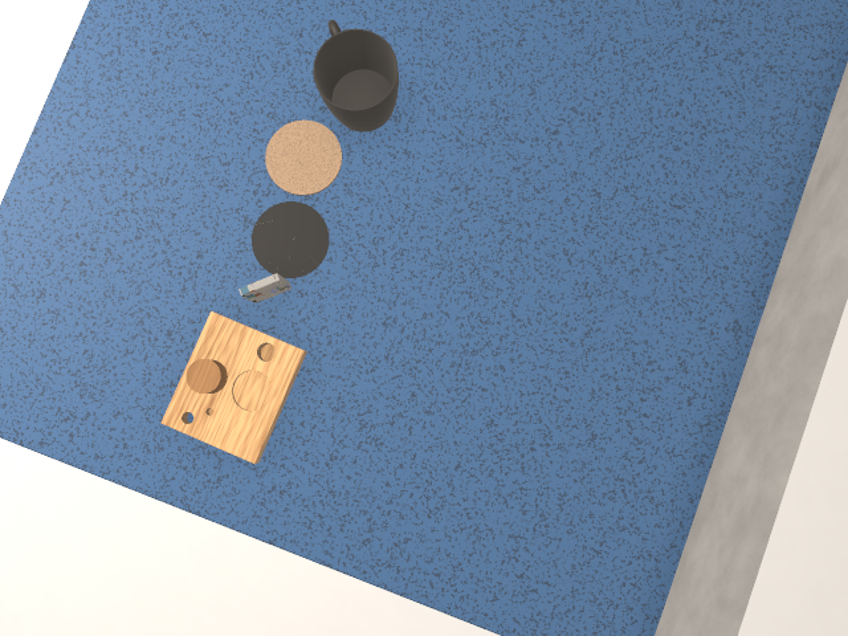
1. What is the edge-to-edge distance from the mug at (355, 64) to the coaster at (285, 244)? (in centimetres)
10.7 cm
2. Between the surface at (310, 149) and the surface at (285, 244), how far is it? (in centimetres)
12.3 cm
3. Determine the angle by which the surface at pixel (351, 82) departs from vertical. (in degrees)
90°
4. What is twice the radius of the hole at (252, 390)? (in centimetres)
4.8 cm
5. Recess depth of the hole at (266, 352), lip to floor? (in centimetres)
1.9 cm
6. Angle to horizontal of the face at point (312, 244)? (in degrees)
0°
